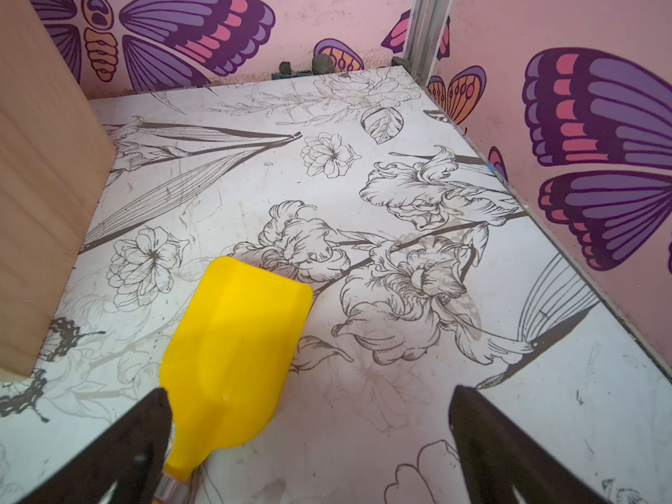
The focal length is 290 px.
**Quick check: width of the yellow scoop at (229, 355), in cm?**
6.6 centimetres.

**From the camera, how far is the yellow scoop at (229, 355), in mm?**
162 millimetres.

